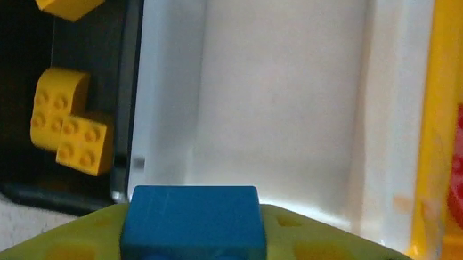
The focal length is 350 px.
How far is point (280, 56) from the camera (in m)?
0.222
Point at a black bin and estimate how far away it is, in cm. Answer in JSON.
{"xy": [5, 42], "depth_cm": 22.8}
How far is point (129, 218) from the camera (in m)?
0.080
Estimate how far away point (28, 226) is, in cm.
27.9
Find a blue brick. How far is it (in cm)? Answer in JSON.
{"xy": [185, 233], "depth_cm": 7.3}
